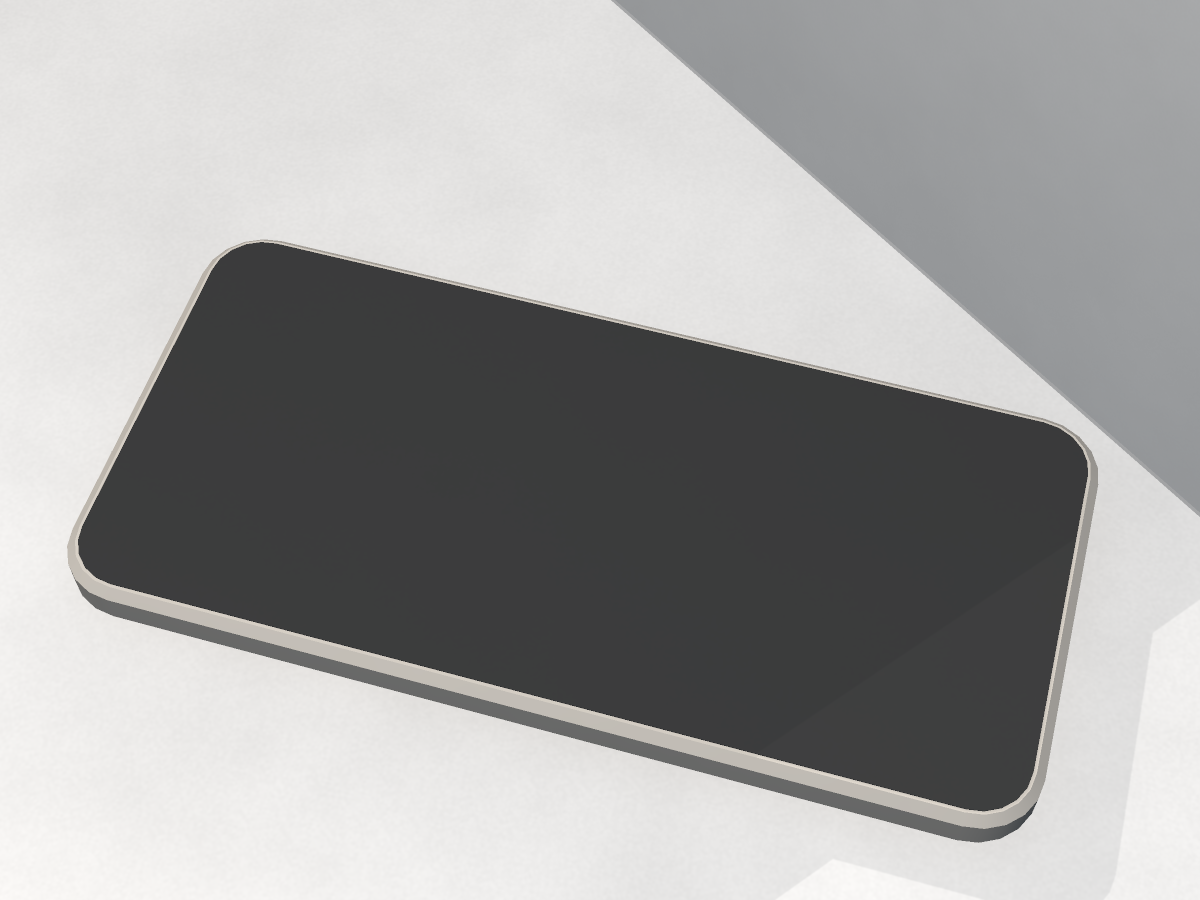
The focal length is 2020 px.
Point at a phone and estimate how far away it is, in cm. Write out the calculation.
Position in the image: (605, 534)
Endpoints: (138, 400), (1068, 647)
Size in the image = √((1068 - 138)² + (647 - 400)²) = 962 px
True size ≈ 15.1 cm
Depth = focal length × true size / size in the image = 2020 × 15.1 / 962 = 31.7 cm
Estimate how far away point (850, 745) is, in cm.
29.3
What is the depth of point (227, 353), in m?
0.331
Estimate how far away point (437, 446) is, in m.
0.321
